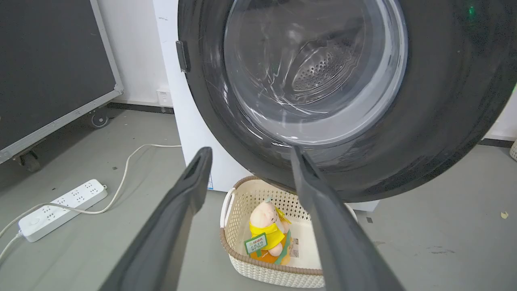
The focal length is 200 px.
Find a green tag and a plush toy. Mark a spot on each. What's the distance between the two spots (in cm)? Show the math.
Green tag: at (255, 243), depth ≈ 42.9 cm
Plush toy: at (265, 226), depth ≈ 45.2 cm
Difference in the image plane ≈ 3.5 cm
Depth difference = 45.2 - 42.9 = 2.3 cm
Total distance = √(difference in the image plane² + depth difference²) = √(3.5² + 2.3²) = 4.2 cm
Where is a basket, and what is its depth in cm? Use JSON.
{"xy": [258, 275], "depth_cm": 42.5}
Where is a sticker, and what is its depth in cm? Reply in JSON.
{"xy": [293, 247], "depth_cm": 54.7}
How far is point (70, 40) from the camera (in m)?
0.808
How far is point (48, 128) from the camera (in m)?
0.774
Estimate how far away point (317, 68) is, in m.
0.442
